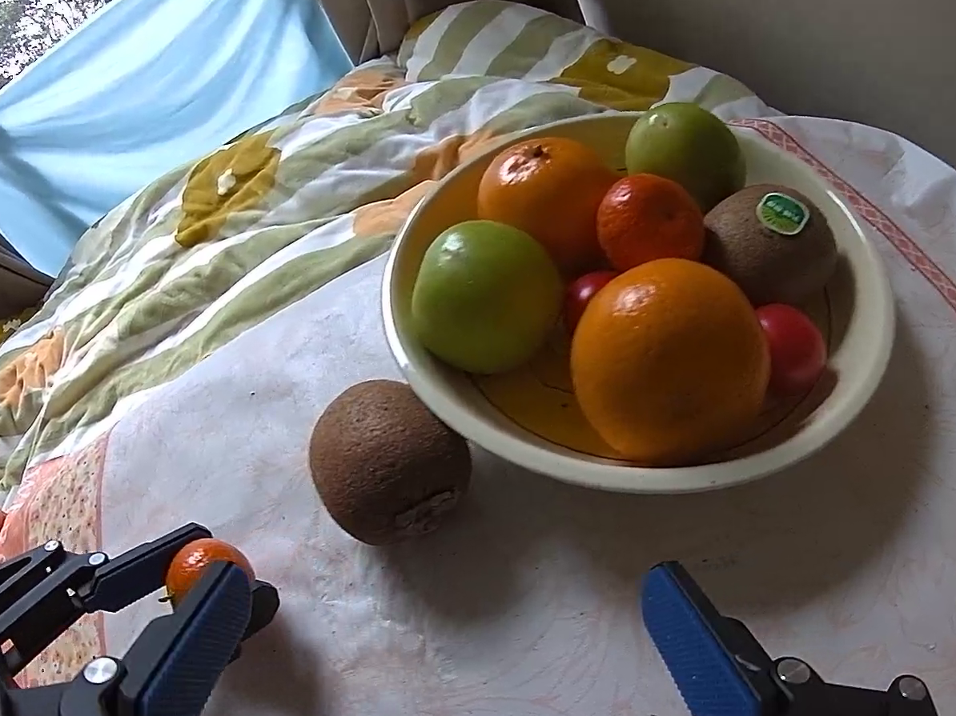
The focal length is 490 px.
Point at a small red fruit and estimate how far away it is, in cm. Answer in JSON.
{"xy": [796, 346], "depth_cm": 12.1}
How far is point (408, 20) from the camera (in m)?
0.807
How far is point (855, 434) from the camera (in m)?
0.128
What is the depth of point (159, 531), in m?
0.214
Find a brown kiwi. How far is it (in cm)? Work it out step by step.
Pixel: (387, 465)
Opposite edges: (333, 518), (432, 413)
Size in pixels = √((432 − 333)² + (518 − 413)²) = 144 px
Real size ≈ 4.5 cm
Depth = focal length × real size ÷ size in pixels = 490 × 4.5 ÷ 144 = 15.3 cm
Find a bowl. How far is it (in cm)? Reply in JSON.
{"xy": [853, 310], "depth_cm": 12.8}
